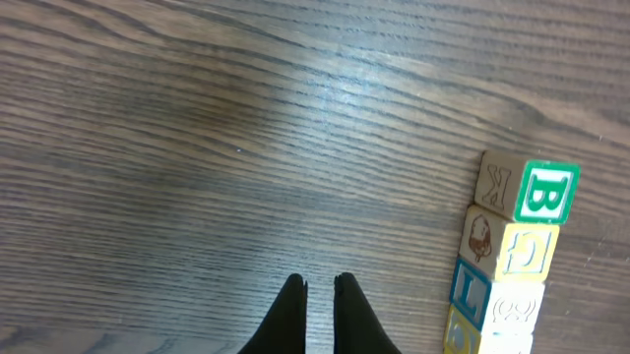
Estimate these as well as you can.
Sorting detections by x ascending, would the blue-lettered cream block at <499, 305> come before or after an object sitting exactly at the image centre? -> after
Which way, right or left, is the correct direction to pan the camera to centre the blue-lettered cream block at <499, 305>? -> right
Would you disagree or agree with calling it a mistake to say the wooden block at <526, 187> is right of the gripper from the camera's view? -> disagree
